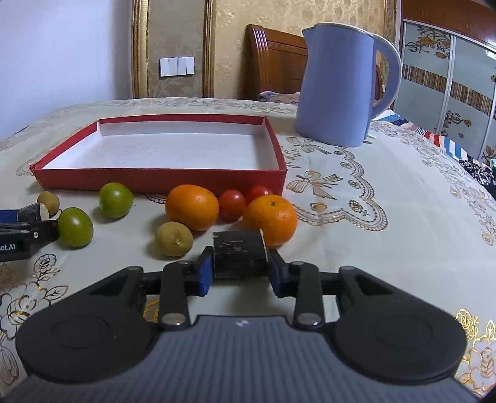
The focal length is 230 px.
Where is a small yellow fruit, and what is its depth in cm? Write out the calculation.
Position in the image: (173, 237)
Edge pixels: (174, 221), (174, 256)
Span in pixels = 256 - 221 = 35 px
Physical span ≈ 2.6 cm
Depth = focal length · physical span / span in pixels = 230 · 2.6 / 35 = 17.1 cm
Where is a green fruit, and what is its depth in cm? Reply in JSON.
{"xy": [74, 224], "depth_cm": 15.4}
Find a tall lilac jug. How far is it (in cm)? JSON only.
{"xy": [334, 113], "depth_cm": 37.6}
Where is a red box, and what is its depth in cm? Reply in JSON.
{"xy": [147, 153], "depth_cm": 31.9}
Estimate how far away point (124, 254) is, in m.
0.167
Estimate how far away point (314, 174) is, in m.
0.291
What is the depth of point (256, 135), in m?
0.387
